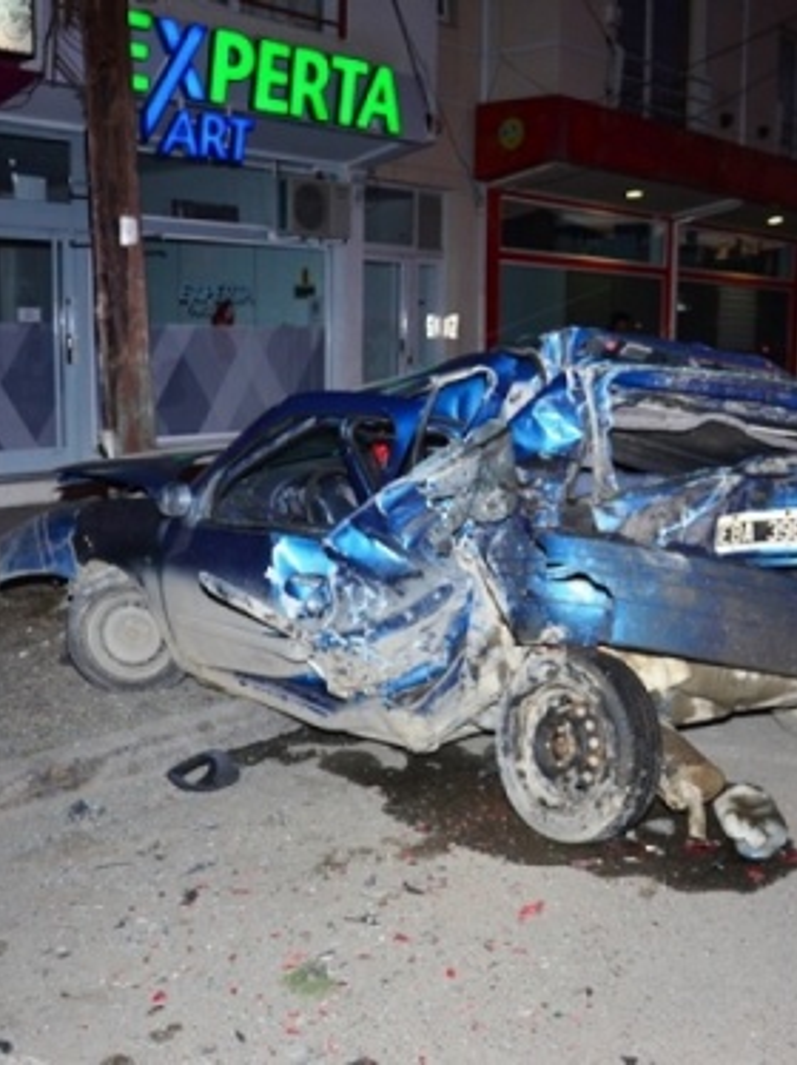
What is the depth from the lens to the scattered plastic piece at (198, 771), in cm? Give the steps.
Opposite edges: (173, 785), (233, 761)
Physical size across the line of sight ≈ 30.0 cm
Size in pixels = √((233 − 173)² + (785 − 761)²) = 65 px
Focal length ≈ 1310 px
Distance = focal length × physical size / size in pixels = 1310 × 30.0 / 65 = 604.6 cm
